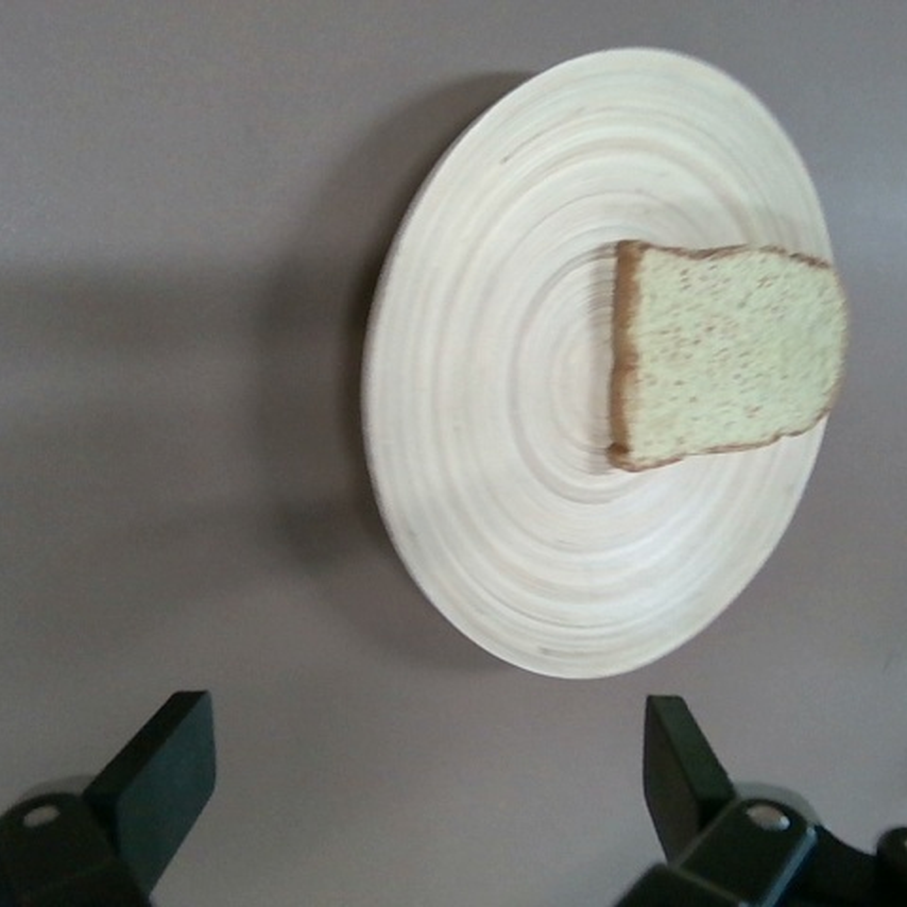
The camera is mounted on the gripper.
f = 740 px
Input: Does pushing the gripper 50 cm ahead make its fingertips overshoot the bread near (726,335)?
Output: yes
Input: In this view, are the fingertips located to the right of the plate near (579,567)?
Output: no
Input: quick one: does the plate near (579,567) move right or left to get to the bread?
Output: right
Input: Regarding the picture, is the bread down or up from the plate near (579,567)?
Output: up
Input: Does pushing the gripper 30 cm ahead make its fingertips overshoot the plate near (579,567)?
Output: yes
